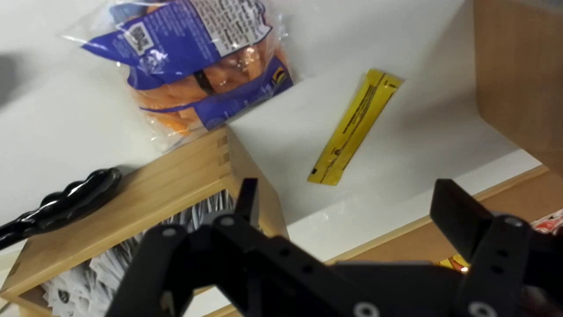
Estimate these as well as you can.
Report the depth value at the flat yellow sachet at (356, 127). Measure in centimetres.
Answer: It's 26.2 centimetres away.
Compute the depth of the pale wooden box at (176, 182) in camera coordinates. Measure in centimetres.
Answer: 21.0 centimetres, roughly.
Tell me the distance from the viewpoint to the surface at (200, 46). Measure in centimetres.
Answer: The camera is 17.3 centimetres from the surface at (200, 46).
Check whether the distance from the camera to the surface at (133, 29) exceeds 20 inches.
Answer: no
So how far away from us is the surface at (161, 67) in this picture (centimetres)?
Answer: The depth is 17.3 centimetres.
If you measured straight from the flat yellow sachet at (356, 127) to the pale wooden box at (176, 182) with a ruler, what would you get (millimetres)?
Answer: They're about 145 millimetres apart.
